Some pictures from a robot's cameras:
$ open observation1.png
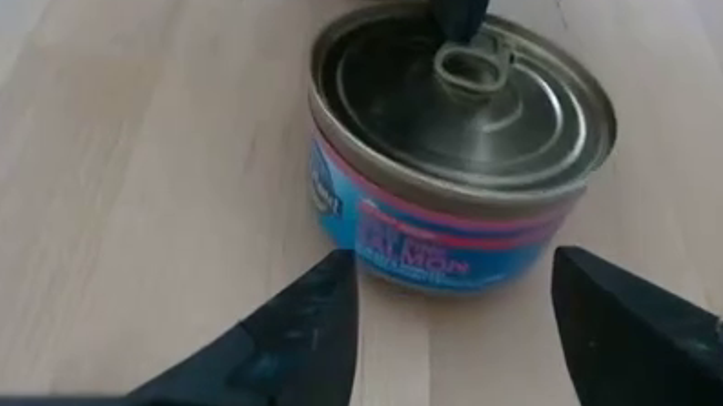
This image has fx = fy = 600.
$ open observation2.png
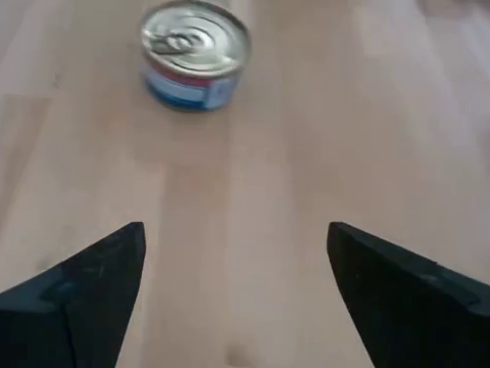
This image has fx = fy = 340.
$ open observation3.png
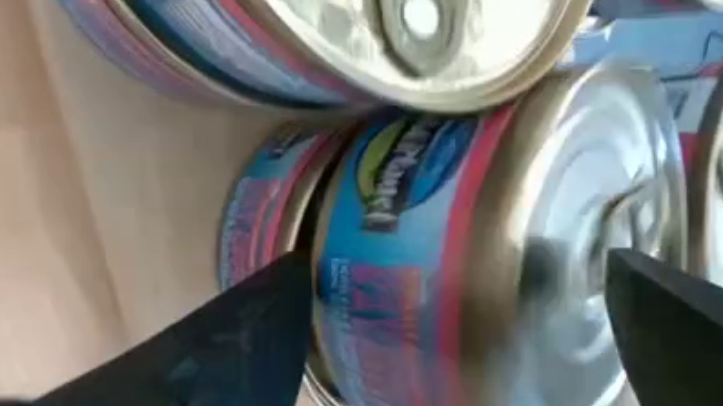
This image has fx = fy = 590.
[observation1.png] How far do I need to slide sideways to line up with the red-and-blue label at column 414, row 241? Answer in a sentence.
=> The side offset from the fingertips to the red-and-blue label at column 414, row 241 works out to 0.6 cm left.
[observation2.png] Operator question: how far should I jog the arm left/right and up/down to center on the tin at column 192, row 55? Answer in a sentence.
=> Depth aside, aligning with the tin at column 192, row 55 needs a move of 2.1 cm left and 5.8 cm up.
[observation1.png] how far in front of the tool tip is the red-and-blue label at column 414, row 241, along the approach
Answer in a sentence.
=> The axial distance from the jaws to the red-and-blue label at column 414, row 241 is 4.2 cm.
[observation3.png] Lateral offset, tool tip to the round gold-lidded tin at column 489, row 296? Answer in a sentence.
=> Measured sideways from the fingers, the position of the round gold-lidded tin at column 489, row 296 is 0.5 cm right.
